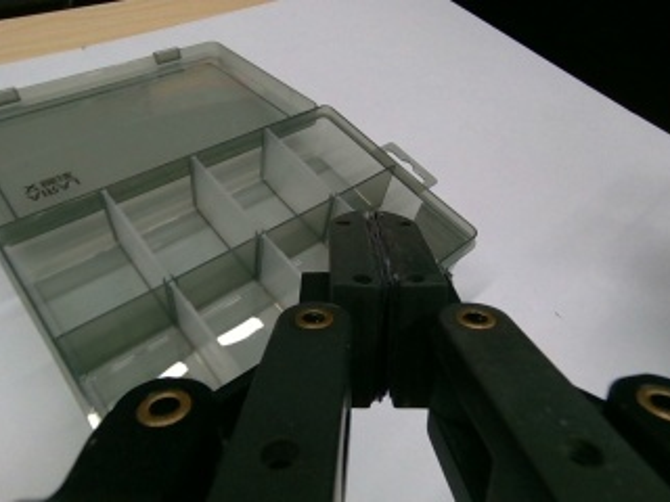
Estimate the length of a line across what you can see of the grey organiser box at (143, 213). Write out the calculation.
Physical span ≈ 19.6 cm
Edge pixels: (14, 280), (337, 113)
Span in pixels = √((337 - 14)² + (280 - 113)²) = 364 px
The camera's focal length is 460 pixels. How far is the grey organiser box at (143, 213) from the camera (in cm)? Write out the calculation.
Distance = focal length × physical span / span in pixels = 460 × 19.6 / 364 = 24.8 cm
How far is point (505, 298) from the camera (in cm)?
27.5
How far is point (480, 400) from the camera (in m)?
0.061
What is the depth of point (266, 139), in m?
0.269
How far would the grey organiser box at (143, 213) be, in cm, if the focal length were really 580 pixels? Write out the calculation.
Distance = focal length × physical span / span in pixels = 580 × 19.6 / 364 = 31.2 cm
